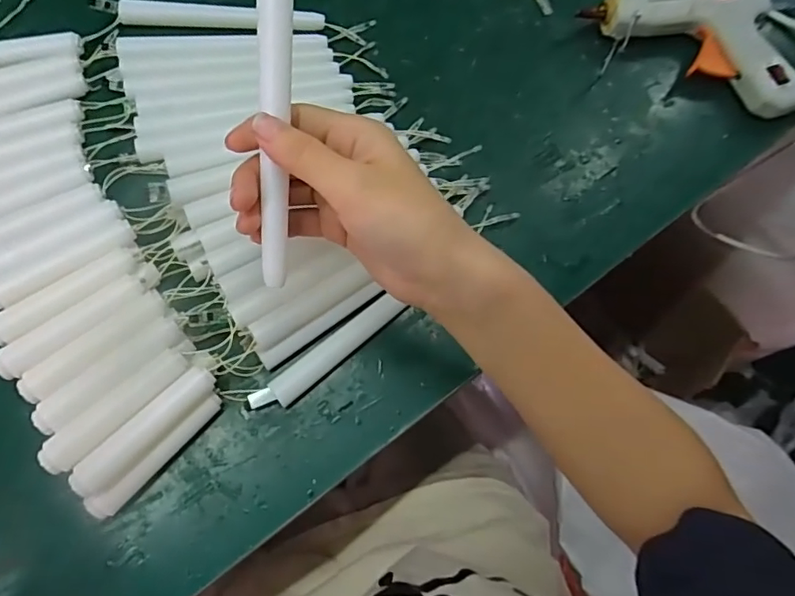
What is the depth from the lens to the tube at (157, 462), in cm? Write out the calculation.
Edges: (89, 513), (221, 403)
True span across the view ~ 9.6 cm
Span in the image = sqrt((221 - 89)**2 + (513 - 403)**2) = 172 px
Focal length ~ 550 px
Depth = focal length * true span / span in the image = 550 * 9.6 / 172 = 30.7 cm
